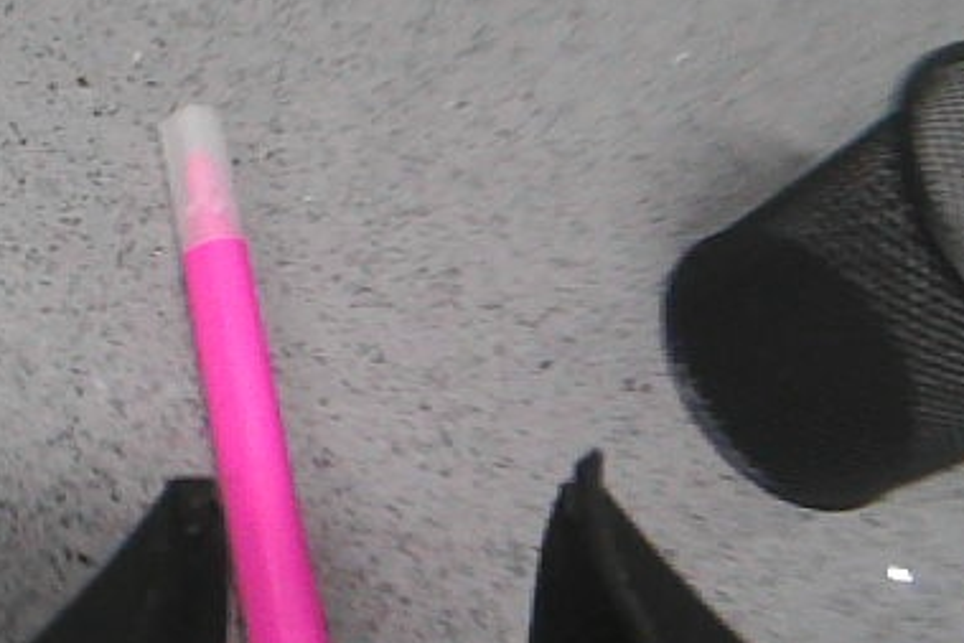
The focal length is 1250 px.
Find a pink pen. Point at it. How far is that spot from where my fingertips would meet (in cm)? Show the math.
Where the fingertips would meet: pixel (388, 570), depth ≈ 11.6 cm
Pink pen: pixel (281, 606), depth ≈ 25.0 cm
Ahead = object depth - fingertip depth = 25.0 - 11.6 = 13.4 cm
Right of the fingertips ≈ -2.2 cm
Down from the fingertips ≈ 4.5 cm
Total distance = √(ahead² + right² + down²) = √(13.4² + (-2.2)² + 4.5²) = 14.3 cm
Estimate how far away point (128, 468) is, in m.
0.264
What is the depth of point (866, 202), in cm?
27.9
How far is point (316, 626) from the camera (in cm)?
25.1
